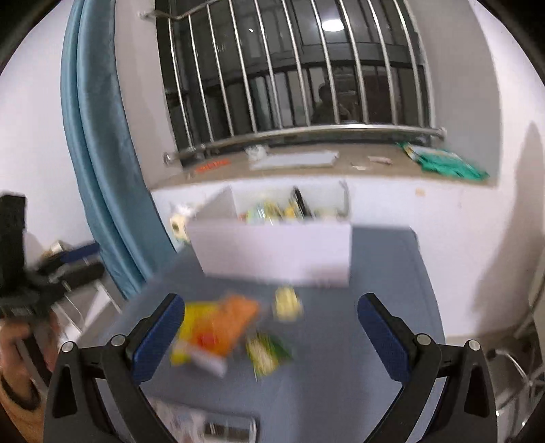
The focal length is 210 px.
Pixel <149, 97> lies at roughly 26.8 inches from the camera.
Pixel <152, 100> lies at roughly 27.6 inches from the camera.
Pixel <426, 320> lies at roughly 8.9 inches from the camera.
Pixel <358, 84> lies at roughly 26.0 inches from the camera.
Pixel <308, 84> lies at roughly 29.0 inches from the camera.
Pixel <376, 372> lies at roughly 7.5 inches from the camera.
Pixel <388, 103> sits 25.9 inches from the camera.
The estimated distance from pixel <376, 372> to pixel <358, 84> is 38.0 inches.
